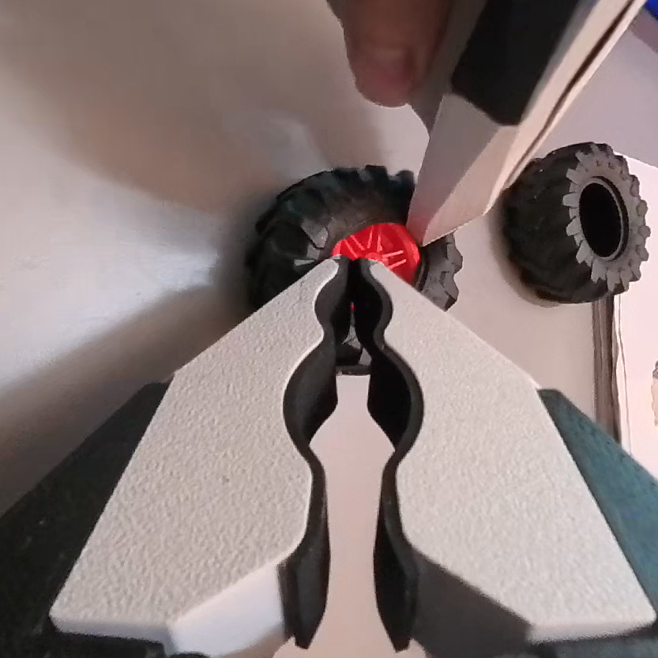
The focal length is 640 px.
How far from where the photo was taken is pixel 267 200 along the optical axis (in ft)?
0.563

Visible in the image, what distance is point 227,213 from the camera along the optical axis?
0.165 meters

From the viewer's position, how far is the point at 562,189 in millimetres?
205

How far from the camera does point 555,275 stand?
213 millimetres

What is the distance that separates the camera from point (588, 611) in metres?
0.064

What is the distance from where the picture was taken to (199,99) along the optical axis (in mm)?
163

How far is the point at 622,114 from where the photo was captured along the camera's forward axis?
27.3 centimetres
